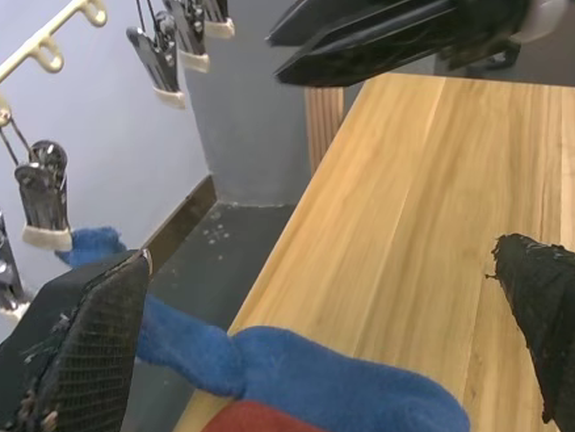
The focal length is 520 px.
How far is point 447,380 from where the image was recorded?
1.116 feet

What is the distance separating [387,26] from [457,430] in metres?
0.240

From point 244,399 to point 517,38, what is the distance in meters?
0.265

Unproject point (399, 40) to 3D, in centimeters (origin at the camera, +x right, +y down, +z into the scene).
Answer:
(4.1, -6.4, 18.8)

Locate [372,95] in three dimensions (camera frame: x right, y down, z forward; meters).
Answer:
(0.104, -0.150, 0.640)

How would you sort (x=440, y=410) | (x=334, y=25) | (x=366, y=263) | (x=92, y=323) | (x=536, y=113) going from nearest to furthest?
(x=92, y=323)
(x=334, y=25)
(x=440, y=410)
(x=366, y=263)
(x=536, y=113)

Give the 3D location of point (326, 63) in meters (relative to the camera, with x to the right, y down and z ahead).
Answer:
(0.014, -0.057, 0.193)

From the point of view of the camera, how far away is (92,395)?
74mm

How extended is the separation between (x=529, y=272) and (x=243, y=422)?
272 mm

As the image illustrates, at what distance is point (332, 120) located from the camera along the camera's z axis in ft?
2.080

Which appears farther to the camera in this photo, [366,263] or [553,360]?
[366,263]

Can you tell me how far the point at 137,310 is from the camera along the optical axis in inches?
3.80

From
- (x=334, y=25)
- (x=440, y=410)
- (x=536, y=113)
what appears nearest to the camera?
(x=334, y=25)

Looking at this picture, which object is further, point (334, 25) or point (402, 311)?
point (402, 311)

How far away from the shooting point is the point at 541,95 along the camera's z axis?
0.584 metres

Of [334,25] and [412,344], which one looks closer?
[334,25]

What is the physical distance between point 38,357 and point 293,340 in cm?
31.9

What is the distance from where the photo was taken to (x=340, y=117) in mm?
628

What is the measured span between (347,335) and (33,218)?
23.7 cm

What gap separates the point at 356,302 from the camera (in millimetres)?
396

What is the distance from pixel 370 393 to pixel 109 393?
28.2cm

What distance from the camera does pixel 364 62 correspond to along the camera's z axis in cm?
19.3

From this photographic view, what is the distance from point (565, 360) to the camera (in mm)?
82
